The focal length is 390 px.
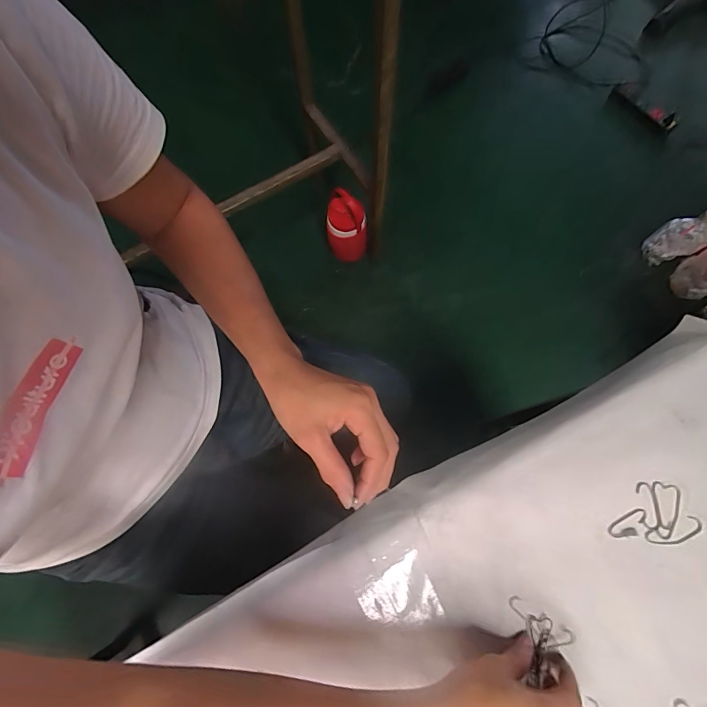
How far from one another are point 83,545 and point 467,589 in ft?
1.203

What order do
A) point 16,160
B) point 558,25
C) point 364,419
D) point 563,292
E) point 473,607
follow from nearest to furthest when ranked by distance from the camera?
1. point 16,160
2. point 364,419
3. point 473,607
4. point 563,292
5. point 558,25

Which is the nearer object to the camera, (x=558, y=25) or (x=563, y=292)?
(x=563, y=292)

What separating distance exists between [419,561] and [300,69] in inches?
43.70

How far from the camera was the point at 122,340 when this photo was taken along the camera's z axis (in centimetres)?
27.2

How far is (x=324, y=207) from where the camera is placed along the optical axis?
4.285ft

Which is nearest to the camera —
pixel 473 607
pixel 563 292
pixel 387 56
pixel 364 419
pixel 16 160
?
pixel 16 160

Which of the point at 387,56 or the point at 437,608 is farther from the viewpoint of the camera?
the point at 387,56

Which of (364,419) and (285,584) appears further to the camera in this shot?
(285,584)

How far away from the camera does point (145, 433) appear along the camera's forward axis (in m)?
0.368

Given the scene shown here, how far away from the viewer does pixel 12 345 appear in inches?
7.72

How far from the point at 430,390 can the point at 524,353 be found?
32.4 cm

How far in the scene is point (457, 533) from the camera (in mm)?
371

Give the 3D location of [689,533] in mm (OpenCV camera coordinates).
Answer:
(311, 167, 357)

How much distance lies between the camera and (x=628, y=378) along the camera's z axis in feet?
1.362

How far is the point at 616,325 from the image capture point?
47.68 inches

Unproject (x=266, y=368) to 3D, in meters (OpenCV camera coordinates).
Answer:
(-0.067, 0.012, 0.297)

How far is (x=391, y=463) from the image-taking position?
0.292 meters

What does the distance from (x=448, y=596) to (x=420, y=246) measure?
3.584 ft

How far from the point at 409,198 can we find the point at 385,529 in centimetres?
163.9

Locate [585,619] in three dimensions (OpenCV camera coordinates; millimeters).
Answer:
(210, 241, 349)

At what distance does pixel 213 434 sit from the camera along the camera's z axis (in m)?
0.440

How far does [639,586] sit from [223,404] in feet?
1.468
